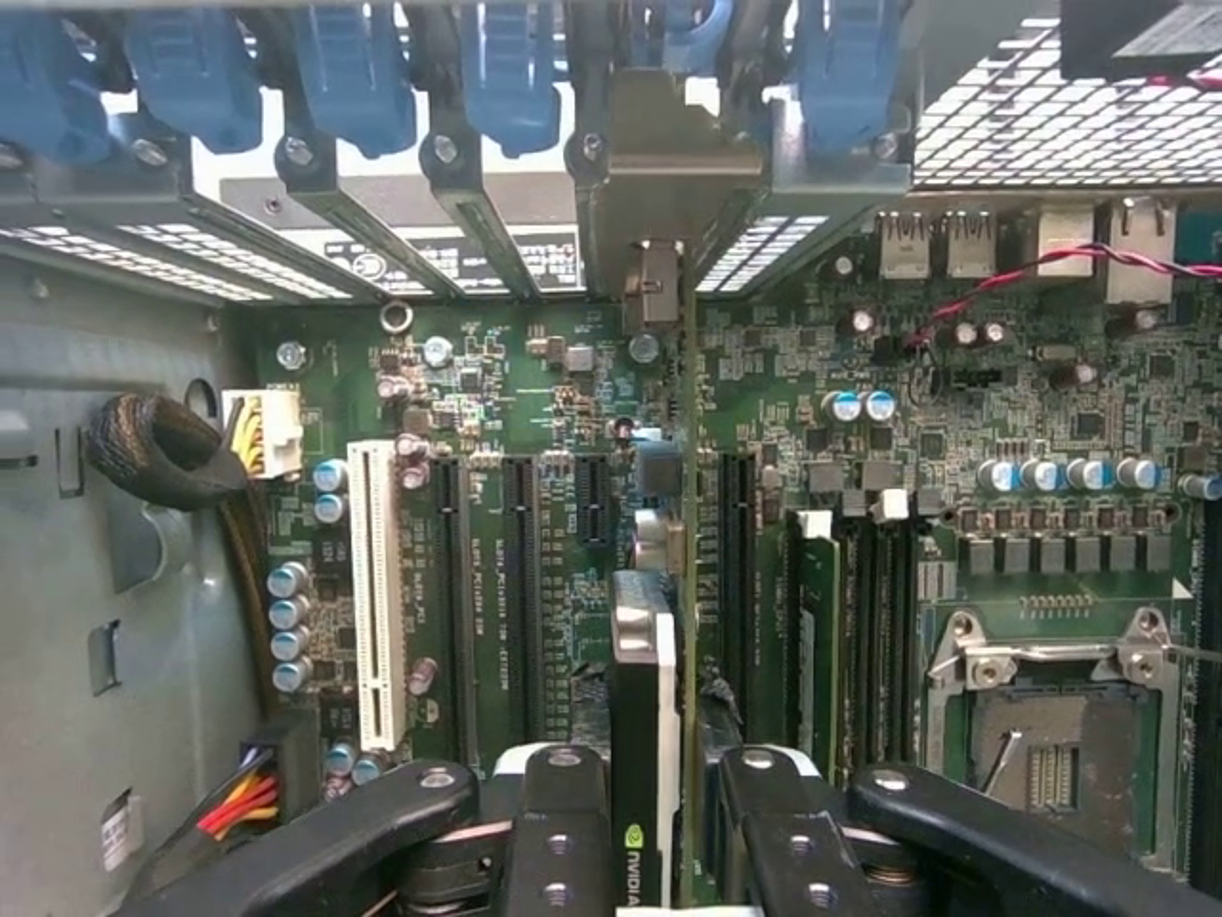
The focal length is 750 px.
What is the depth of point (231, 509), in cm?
20.5
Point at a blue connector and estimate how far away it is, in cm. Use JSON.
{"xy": [350, 56], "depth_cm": 8.8}
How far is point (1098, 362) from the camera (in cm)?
21.5
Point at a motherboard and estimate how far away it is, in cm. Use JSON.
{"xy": [948, 564], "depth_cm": 21.9}
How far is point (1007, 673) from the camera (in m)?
0.217
